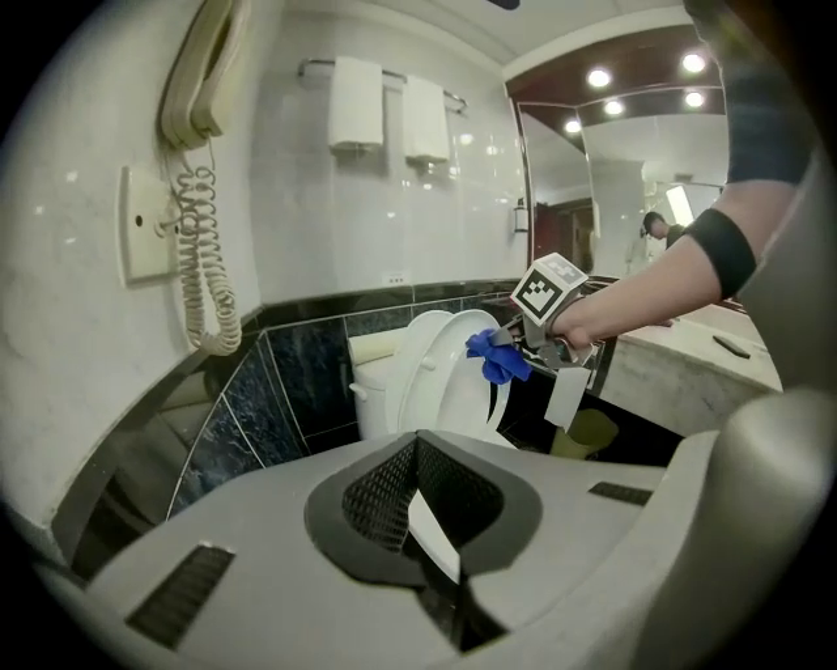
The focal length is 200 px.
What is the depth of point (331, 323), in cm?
56.3
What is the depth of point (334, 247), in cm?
50.9
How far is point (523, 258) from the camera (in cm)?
92.4
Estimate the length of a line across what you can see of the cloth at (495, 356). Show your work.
True span ≈ 12.2 cm
Opposite edges: (475, 333), (514, 378)
Apparent span = √((514 − 475)² + (378 − 333)²) = 60 px
